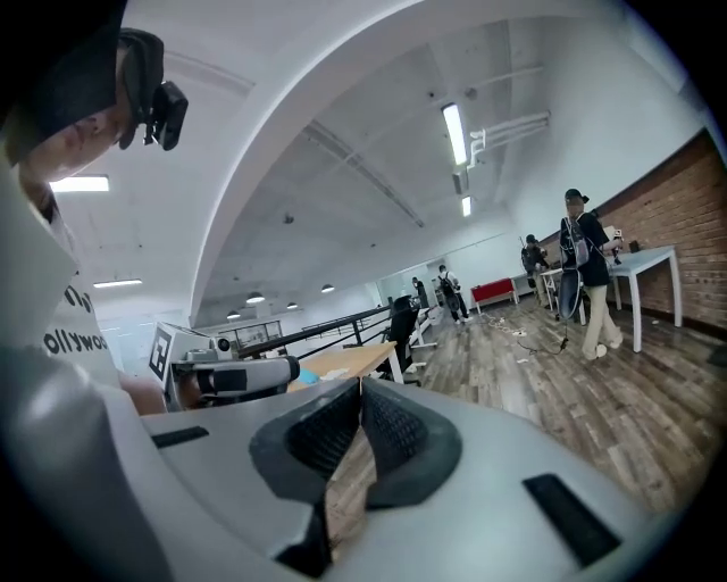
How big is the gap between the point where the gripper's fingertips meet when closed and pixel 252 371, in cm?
9.6

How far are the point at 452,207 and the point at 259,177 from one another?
5.161 meters

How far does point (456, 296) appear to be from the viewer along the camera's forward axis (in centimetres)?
403.3

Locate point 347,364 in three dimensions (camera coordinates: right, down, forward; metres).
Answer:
(-0.098, 0.452, 1.058)

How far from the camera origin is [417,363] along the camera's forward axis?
245.4 cm

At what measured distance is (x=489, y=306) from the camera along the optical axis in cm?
476.9

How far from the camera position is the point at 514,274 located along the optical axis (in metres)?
4.073

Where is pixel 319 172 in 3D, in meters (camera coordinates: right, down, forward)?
(-0.697, -2.005, 2.437)

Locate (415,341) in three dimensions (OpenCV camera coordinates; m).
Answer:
(1.207, 1.084, 3.750)

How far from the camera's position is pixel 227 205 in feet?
3.567

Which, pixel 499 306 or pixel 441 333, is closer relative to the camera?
pixel 441 333

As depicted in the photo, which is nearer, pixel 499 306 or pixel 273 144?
pixel 273 144

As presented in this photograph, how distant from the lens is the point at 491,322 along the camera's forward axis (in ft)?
10.728

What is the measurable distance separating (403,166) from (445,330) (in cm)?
373.8

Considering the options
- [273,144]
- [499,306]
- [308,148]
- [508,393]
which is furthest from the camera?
[499,306]

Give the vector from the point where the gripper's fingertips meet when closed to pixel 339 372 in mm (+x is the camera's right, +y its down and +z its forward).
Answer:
(-125, 392, 818)

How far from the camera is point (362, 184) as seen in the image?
2.961m

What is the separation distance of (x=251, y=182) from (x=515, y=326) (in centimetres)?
406.7

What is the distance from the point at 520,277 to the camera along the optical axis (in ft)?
13.310

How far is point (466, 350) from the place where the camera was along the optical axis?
2.386m

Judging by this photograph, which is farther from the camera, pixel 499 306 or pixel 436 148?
pixel 499 306

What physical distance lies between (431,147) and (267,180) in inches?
110.53

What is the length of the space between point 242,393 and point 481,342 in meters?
3.213

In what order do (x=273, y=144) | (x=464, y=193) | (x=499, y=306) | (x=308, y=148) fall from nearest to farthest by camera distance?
(x=273, y=144) → (x=308, y=148) → (x=464, y=193) → (x=499, y=306)

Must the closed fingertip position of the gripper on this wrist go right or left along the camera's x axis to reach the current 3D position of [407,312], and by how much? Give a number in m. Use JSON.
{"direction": "right", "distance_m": 0.418}

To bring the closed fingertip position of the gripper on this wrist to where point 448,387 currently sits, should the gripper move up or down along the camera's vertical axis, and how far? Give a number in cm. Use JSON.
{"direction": "down", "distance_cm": 95.7}

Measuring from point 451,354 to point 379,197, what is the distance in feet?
11.168
